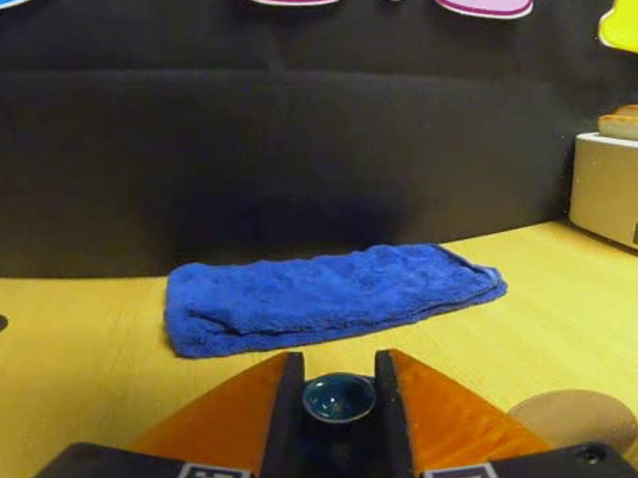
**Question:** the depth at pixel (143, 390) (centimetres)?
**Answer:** approx. 33.4cm

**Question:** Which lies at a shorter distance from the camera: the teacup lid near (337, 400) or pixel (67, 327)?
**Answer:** the teacup lid near (337, 400)

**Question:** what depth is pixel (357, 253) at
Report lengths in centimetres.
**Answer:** approx. 55.8cm

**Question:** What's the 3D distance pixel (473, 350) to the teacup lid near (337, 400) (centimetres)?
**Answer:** approx. 28.5cm

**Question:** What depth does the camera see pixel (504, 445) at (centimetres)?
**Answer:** approx. 9.0cm

